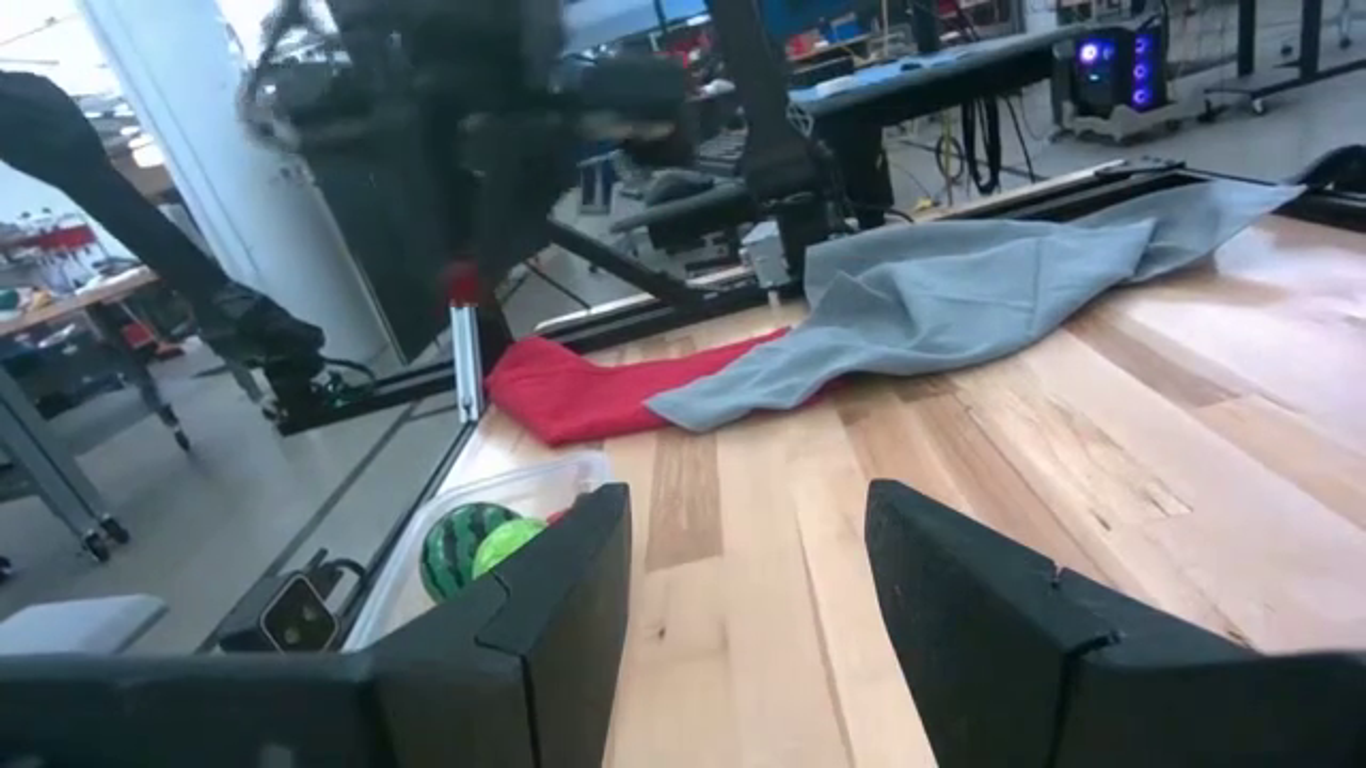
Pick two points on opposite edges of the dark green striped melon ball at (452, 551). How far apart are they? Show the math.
Actual span ≈ 5.2 cm
Edge pixels: (425, 588), (488, 504)
Span in the image = √((488 − 425)² + (588 − 504)²) = 105 px
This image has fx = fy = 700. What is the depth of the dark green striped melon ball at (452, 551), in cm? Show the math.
Depth = focal length × actual span ÷ span in the image = 700 × 5.2 ÷ 105 = 34.7 cm
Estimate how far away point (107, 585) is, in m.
2.643
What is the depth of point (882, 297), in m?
0.586
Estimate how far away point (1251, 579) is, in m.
0.272
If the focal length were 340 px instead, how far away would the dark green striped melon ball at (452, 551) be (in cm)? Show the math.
Depth = focal length × actual span ÷ span in the image = 340 × 5.2 ÷ 105 = 16.8 cm
